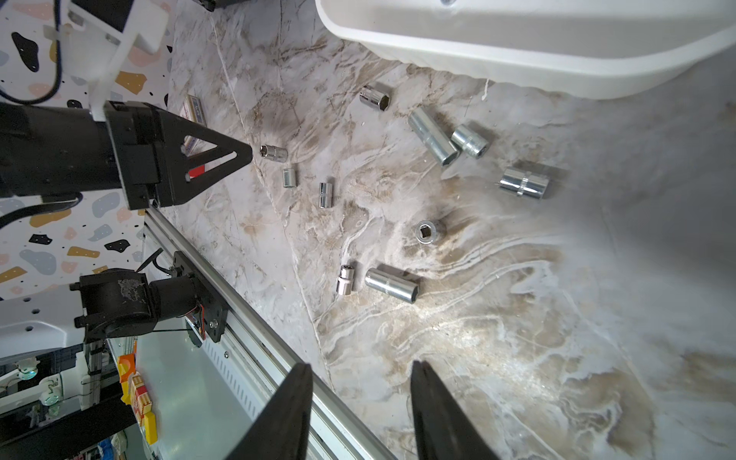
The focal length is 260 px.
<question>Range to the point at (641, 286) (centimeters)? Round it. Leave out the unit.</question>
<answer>15</answer>
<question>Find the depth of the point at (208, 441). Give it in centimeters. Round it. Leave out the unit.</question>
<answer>47</answer>
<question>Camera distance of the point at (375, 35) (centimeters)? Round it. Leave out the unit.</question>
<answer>16</answer>
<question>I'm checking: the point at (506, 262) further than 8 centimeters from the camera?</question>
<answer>yep</answer>
